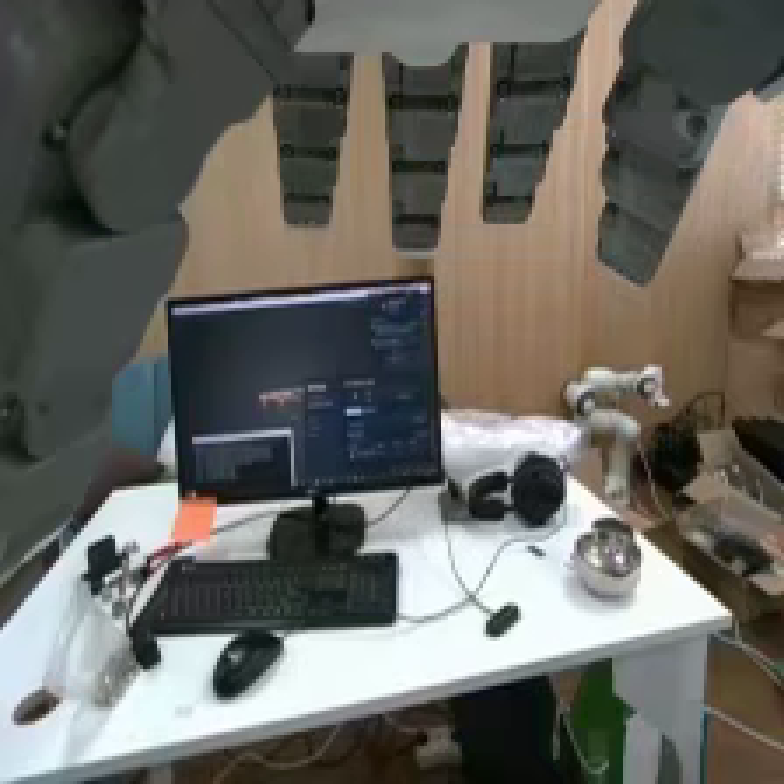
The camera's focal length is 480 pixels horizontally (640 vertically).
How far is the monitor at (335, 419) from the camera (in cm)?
98.4
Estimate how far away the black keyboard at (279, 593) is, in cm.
85.6
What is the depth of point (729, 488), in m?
2.21
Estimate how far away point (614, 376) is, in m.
2.69
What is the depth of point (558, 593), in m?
0.83
